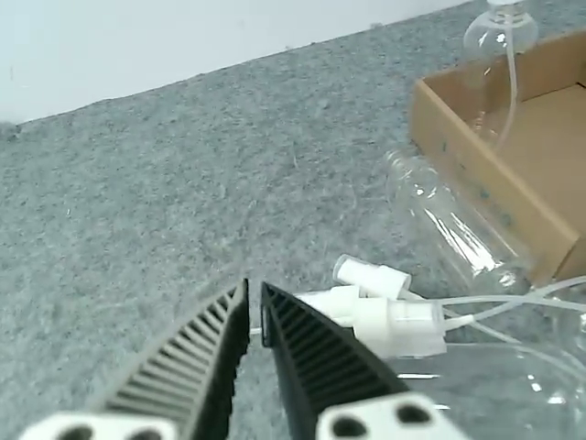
how far is the surface at <114, 281> from the surface at <450, 155> in real life
roughly 274 millimetres
Guess how far the surface at <561, 163> is from the lens.
Its depth is about 335 millimetres.
How far into the scene is the surface at <404, 73>, counting from the camera?
Its depth is about 441 millimetres.
From where the camera is, is the surface at <314, 385> the more distant one compared to the surface at <112, 260>? True or false?
False.
the depth at the surface at <114, 281>?
About 318 millimetres from the camera.
does the camera sit more than 130 millimetres from the surface at <311, 272>
True or false?
True.
How far is the surface at <561, 163> from the surface at <112, 260>?
I get 370 millimetres.
Distance of the surface at <450, 155> from the lens?
The depth is 315 millimetres.
